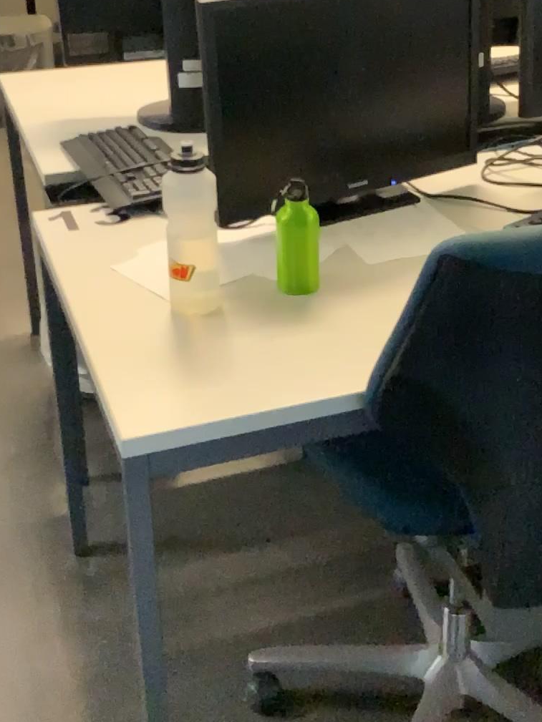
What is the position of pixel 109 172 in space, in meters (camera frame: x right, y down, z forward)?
(-0.31, -0.36, 2.16)

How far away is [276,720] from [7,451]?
1027 mm

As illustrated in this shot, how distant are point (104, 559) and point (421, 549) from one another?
0.66 meters

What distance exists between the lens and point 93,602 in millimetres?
2247

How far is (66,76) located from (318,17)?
1.09 meters

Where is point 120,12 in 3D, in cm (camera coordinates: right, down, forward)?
(-33, -75, 243)

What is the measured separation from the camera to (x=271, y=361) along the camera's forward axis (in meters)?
1.56

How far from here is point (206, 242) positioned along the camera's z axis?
176 cm

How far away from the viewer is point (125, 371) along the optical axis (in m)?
1.53

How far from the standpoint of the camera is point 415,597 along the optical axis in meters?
2.00

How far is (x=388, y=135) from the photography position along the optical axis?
6.62ft

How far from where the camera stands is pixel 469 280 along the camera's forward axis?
127 cm

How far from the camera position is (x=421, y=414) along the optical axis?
4.70ft

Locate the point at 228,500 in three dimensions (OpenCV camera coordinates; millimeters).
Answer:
(-90, 293, 2491)

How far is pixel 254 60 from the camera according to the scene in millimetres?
1834
